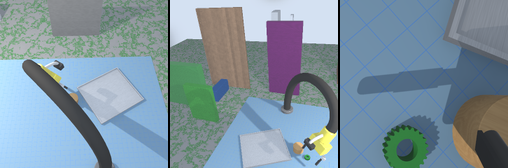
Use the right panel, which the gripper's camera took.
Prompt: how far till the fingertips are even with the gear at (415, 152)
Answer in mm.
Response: The gear at (415, 152) is 42 mm ahead.

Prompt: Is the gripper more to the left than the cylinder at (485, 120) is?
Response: yes

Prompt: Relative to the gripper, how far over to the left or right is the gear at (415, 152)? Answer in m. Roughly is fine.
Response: 0.02 m to the right to line up with the gear at (415, 152).

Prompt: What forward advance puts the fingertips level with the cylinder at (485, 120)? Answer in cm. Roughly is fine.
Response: 4 cm or so.

